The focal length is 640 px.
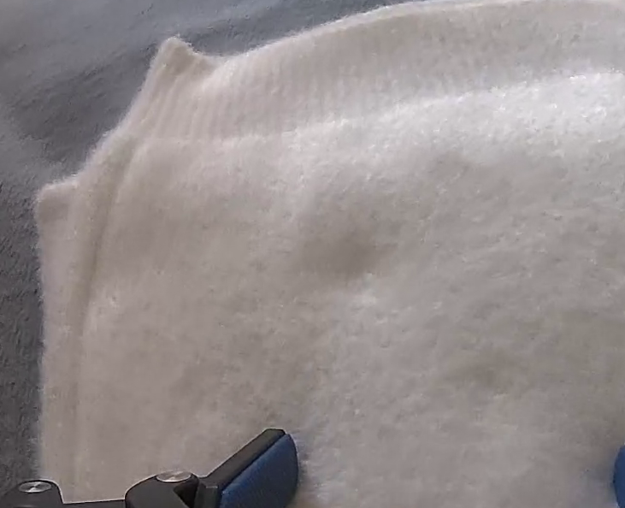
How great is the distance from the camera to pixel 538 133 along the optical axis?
7.93 inches

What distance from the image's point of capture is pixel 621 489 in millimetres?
126

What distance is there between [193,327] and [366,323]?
1.96 inches

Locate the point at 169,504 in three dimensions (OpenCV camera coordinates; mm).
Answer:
(-24, 39, 96)

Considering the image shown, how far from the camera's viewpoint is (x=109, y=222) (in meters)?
0.202

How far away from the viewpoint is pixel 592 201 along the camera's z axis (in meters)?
0.181

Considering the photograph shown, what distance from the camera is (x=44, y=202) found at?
9.15 inches

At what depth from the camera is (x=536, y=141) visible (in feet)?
0.653

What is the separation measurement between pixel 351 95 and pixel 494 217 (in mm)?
83

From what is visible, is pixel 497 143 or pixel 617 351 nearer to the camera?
pixel 617 351

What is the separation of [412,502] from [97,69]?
27.0 cm

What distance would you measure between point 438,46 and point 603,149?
0.087 m

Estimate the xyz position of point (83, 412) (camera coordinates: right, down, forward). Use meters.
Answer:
(-0.065, 0.041, 0.165)

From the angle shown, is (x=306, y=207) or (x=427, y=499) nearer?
(x=427, y=499)

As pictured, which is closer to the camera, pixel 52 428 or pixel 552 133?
pixel 52 428

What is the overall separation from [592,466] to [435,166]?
0.340ft

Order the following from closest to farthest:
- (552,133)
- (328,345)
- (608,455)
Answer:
(608,455) < (328,345) < (552,133)

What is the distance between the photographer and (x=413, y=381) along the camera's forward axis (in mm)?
164

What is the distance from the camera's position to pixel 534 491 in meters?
0.142

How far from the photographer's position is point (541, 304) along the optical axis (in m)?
0.168

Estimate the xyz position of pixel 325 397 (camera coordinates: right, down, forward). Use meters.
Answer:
(0.003, 0.037, 0.166)

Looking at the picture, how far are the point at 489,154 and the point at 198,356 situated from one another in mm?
109

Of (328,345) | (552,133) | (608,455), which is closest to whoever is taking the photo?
(608,455)
